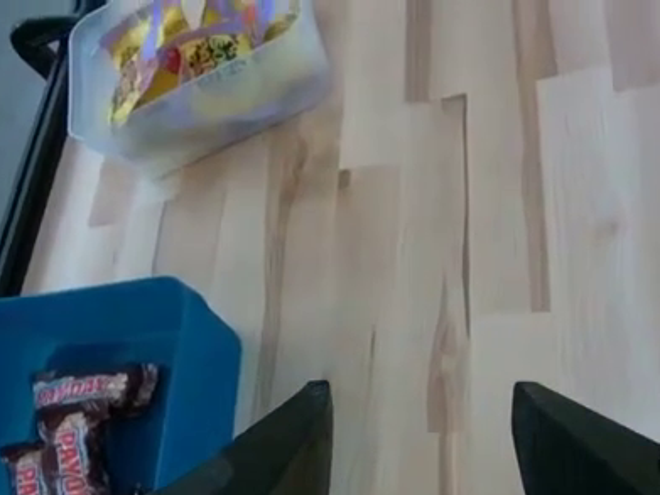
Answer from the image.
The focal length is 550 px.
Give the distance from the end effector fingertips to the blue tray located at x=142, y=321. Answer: The blue tray located at x=142, y=321 is 0.289m away.
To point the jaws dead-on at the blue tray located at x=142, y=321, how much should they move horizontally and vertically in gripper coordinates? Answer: The gripper should go 0.160m to the left and 0.072m down.
